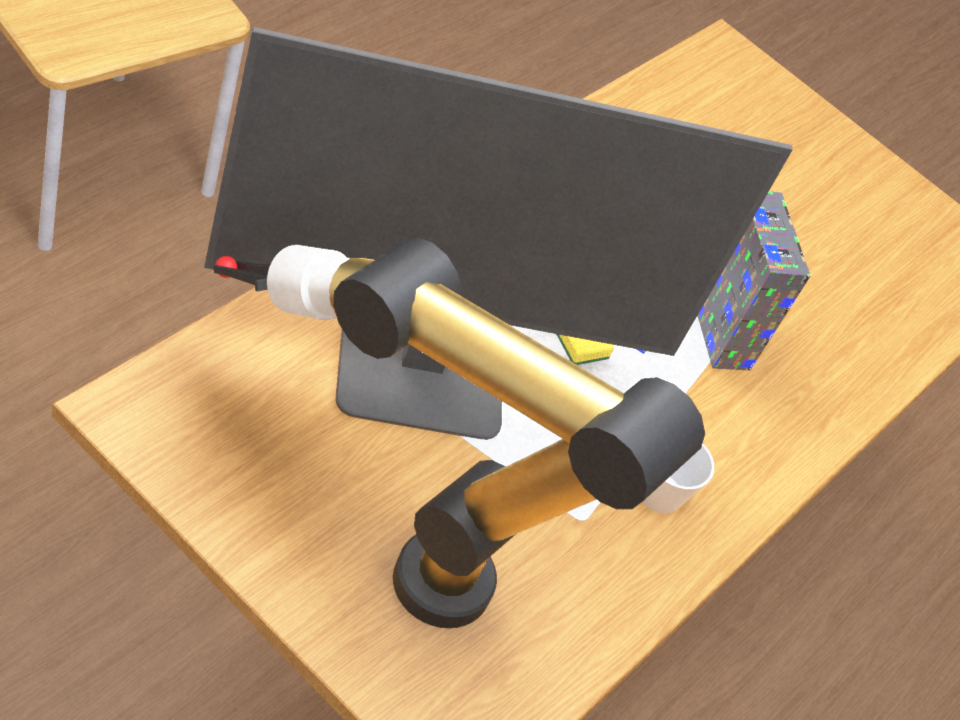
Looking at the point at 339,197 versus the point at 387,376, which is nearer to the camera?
the point at 339,197

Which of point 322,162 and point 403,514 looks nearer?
point 322,162

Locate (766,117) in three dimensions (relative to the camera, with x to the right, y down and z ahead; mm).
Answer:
(477, -404, 2649)

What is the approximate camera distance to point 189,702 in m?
2.662

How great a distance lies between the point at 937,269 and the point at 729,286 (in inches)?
19.30

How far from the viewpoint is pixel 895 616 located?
10.417 ft

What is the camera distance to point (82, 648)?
8.764 feet

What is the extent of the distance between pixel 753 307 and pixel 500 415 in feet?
1.241

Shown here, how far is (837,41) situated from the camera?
14.335ft

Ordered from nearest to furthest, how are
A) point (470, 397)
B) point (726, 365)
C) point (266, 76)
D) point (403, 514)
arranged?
point (266, 76)
point (403, 514)
point (470, 397)
point (726, 365)

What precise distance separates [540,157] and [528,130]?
43 millimetres

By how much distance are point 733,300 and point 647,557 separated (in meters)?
0.403

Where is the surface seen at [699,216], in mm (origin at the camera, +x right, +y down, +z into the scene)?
(256, -167, 1855)

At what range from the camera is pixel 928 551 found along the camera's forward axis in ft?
10.843

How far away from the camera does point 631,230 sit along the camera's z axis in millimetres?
1874

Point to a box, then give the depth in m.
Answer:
(754, 289), 2.139 m

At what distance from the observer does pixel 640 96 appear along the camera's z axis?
8.512 ft

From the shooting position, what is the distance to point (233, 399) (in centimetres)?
199.9
